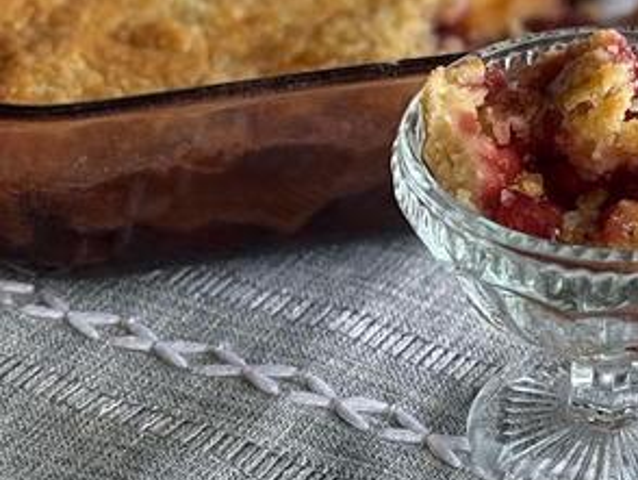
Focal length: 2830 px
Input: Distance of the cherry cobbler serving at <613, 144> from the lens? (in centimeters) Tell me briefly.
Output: I'd say 58.4 cm.
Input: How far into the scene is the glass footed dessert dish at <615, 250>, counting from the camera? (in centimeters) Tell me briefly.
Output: Around 57.0 cm.
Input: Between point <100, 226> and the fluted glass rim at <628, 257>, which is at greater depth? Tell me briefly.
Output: Probably point <100, 226>.
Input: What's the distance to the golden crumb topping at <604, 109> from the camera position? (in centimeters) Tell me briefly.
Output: About 58.4 cm.
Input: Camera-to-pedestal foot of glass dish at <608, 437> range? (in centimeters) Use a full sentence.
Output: The pedestal foot of glass dish at <608, 437> sits about 62.5 cm away.
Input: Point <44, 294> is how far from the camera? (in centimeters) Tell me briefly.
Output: It's 68.3 cm away.
